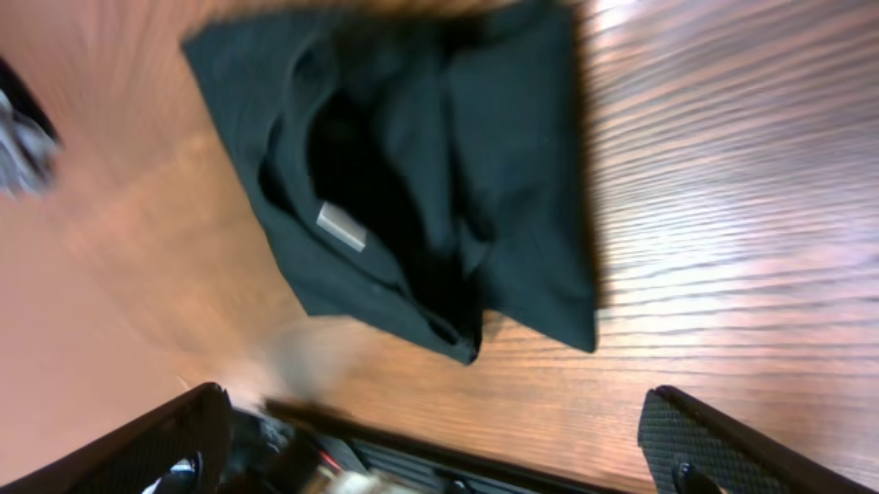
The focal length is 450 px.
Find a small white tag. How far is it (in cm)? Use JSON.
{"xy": [334, 220], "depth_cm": 20.0}
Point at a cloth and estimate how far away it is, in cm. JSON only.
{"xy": [398, 118], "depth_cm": 19.3}
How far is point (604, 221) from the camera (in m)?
0.214
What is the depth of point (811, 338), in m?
0.192
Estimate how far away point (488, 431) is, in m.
0.388
